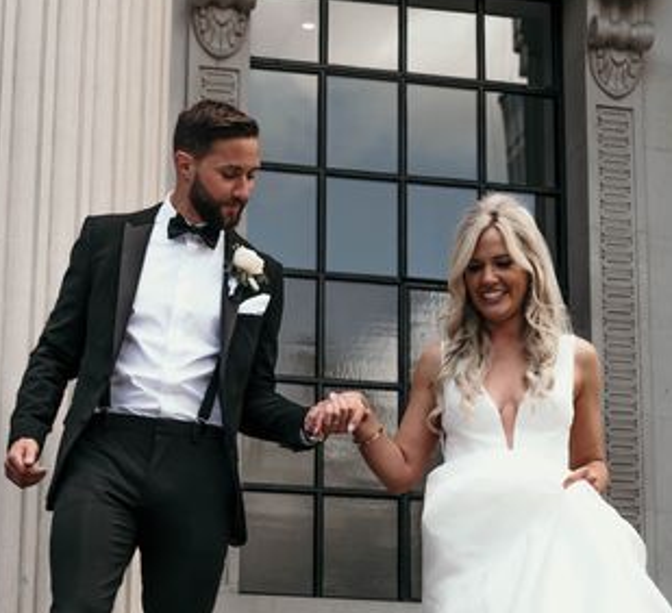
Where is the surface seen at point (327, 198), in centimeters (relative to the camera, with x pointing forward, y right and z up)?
(1280, -6, 69)

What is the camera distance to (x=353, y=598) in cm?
1195

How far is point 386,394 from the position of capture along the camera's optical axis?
12.6m

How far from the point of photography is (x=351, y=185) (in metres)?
12.9

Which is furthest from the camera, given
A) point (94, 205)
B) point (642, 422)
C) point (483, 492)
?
point (642, 422)

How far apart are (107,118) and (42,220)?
0.57m

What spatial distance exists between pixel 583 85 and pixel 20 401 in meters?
7.29

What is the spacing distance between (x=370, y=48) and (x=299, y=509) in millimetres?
3128

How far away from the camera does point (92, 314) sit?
6569 millimetres

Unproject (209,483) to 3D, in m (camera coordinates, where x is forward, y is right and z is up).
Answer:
(6.31, -0.40, -0.57)

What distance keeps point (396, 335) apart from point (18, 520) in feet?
16.6

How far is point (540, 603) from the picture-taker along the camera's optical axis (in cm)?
602

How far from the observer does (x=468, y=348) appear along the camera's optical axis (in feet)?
22.0

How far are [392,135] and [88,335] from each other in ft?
22.1

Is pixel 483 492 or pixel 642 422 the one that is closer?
pixel 483 492

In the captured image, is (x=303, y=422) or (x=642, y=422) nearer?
(x=303, y=422)

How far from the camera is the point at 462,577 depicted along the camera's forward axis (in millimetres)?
6334

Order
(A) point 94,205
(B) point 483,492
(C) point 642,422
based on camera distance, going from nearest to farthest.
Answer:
(B) point 483,492 → (A) point 94,205 → (C) point 642,422

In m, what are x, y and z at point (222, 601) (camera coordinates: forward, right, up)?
(11.43, -0.65, -1.71)

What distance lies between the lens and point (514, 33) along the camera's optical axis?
1352 cm

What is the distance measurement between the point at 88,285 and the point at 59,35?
7.26 ft

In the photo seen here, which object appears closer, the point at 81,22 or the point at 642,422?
the point at 81,22

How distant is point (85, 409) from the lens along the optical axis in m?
6.29
